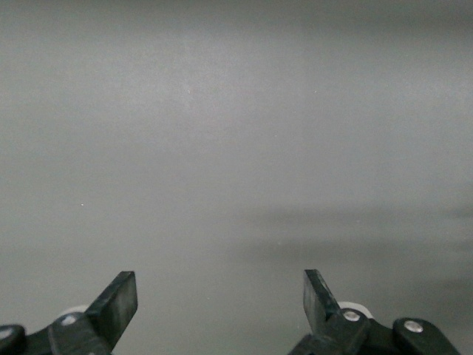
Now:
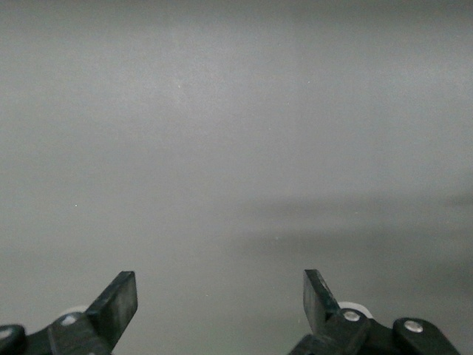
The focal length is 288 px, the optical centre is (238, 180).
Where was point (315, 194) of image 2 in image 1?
[319, 201]
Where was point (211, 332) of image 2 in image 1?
[210, 336]
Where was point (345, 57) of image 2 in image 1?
[351, 69]
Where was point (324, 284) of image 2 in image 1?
on the gripper
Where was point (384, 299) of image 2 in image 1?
[383, 307]
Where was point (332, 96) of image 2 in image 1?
[337, 106]
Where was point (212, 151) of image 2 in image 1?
[219, 155]
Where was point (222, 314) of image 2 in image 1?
[222, 318]
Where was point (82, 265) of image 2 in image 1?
[85, 265]
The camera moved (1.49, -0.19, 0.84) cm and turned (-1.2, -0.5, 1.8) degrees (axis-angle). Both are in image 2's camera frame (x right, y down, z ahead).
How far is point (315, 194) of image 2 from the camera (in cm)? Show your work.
Match in image 1: (319, 201)
Lens distortion: small
Without the rotation = (319, 201) rotated by (1.2, 0.5, -1.8) degrees = (322, 192)
Parallax in x = 322 - 315 = 7 px, too small to triangulate
Depth: about 53.1 cm
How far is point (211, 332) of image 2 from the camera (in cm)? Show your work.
Match in image 1: (210, 336)
Lens distortion: small
Without the rotation = (210, 336) rotated by (1.2, 0.5, -1.8) degrees = (218, 329)
Parallax in x = 218 - 211 = 7 px, too small to triangulate
Depth: about 57.8 cm
